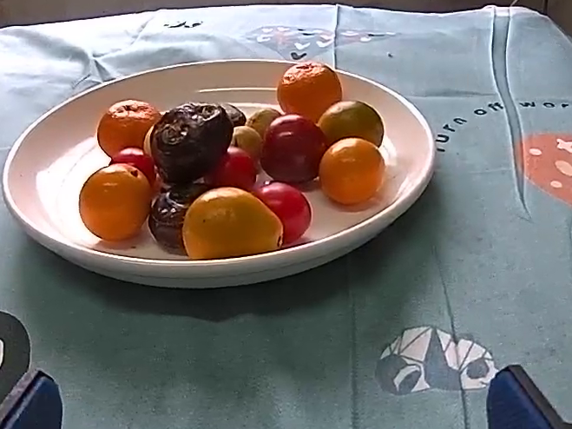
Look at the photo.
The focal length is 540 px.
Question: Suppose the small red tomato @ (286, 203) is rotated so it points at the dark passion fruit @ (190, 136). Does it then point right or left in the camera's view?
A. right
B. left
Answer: B

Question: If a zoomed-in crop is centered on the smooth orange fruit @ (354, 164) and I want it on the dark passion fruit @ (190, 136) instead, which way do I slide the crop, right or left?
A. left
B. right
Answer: A

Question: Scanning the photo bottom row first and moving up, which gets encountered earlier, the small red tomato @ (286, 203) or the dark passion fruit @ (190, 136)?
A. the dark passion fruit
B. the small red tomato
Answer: B

